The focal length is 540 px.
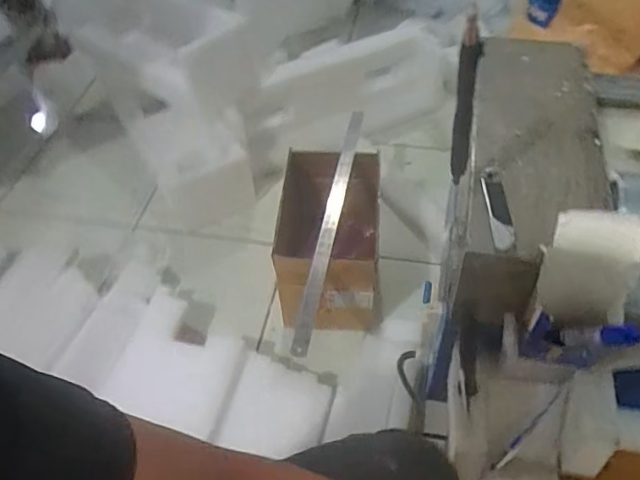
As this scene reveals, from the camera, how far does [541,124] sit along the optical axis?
1.905ft

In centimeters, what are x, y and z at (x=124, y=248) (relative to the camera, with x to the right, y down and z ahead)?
(-48.9, 2.2, 136.2)

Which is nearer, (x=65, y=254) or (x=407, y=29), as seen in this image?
(x=65, y=254)

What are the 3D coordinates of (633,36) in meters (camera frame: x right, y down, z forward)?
(0.641, -0.415, 1.104)

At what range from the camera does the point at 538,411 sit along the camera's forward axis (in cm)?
56.2

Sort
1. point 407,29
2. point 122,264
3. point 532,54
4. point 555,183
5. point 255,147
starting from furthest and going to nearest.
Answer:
1. point 407,29
2. point 255,147
3. point 122,264
4. point 532,54
5. point 555,183

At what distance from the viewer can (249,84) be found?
1303 mm

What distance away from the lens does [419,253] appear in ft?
4.248

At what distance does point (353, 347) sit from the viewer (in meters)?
1.132

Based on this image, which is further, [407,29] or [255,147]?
[407,29]

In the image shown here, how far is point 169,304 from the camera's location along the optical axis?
116.8 cm

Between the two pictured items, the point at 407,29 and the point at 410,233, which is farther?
the point at 407,29

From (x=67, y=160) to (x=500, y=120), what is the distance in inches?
56.78

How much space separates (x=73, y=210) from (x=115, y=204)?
112 mm

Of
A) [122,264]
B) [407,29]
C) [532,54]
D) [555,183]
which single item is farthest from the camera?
[407,29]

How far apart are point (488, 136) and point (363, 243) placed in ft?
1.930

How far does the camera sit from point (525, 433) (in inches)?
22.55

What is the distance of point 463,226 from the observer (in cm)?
53.3

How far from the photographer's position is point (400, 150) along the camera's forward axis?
5.262 ft

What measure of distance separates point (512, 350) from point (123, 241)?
1109mm

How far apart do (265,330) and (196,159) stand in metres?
0.608

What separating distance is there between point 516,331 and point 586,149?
0.202 m

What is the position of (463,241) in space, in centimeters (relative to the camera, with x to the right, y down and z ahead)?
(14.0, 0.1, 52.7)
